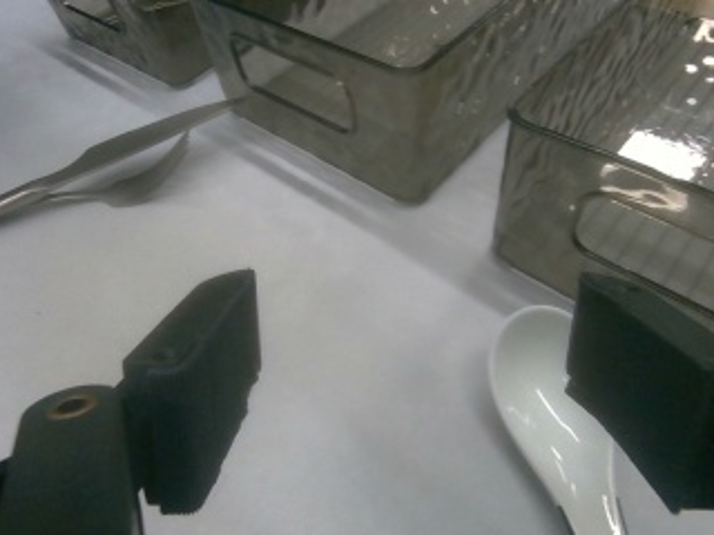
Query: Along the viewing direction, how far away is the smooth white spoon at <545, 420>? In centimetres, please. Round it.
Result: 17cm.
Query: Work out how far the point at <659, 226> is from the camera's viewpoint. In centimetres, please. Round it.
Result: 22cm.
Query: From the camera, how far is the point at <648, 257>? In centimetres, please. Round it.
Result: 21cm.
Query: What depth does the camera see the point at <362, 125> at? In centimetres, please. Round it.
Result: 22cm.
Query: Work out how far the point at <52, 170> is from the smooth white spoon at <545, 420>. In centimetres, please. Round it.
Result: 30cm.
Query: Could you estimate how far the point at <585, 451> is from the camera? In centimetres, please. Round it.
Result: 17cm.
Query: What is the distance between the camera and the point at <52, 170>? In centimetres, please. Round it.
Result: 29cm.
Query: What's the depth to the point at <59, 302>? In centimetres, please. Round it.
Result: 23cm.
